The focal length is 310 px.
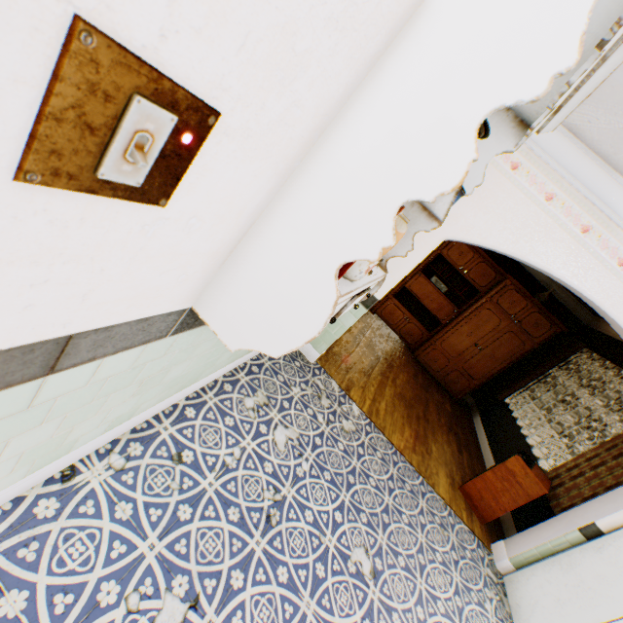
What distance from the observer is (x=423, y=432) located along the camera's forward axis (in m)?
4.64

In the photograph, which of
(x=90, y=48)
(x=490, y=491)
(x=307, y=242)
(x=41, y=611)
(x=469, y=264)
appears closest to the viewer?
(x=90, y=48)

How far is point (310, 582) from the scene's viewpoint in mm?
1904

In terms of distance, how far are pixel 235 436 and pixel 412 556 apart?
1886 mm

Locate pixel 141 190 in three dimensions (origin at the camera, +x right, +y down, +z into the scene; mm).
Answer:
(-305, -218, 560)

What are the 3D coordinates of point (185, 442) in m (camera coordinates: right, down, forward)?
(-0.80, 0.83, 1.99)

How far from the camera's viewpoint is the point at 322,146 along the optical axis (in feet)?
2.85

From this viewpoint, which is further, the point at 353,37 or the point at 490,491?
the point at 490,491

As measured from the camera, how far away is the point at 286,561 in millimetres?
1898

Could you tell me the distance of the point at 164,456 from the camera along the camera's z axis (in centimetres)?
184

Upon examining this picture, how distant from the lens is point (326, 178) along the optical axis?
880 millimetres

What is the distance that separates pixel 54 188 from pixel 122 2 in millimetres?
251

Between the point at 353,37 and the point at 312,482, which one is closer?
the point at 353,37

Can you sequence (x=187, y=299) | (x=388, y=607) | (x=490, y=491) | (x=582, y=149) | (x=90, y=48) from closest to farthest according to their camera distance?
(x=90, y=48) < (x=187, y=299) < (x=388, y=607) < (x=582, y=149) < (x=490, y=491)

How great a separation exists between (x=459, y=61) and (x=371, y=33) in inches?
8.7

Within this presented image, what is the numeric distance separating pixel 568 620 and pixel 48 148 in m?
4.46

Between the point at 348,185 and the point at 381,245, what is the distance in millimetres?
191

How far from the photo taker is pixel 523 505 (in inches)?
168

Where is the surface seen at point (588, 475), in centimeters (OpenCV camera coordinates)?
(338, 200, 380)

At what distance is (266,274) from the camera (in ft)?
3.27

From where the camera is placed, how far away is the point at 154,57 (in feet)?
1.37

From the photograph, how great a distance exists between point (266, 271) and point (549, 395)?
700 cm

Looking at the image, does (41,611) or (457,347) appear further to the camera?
(457,347)
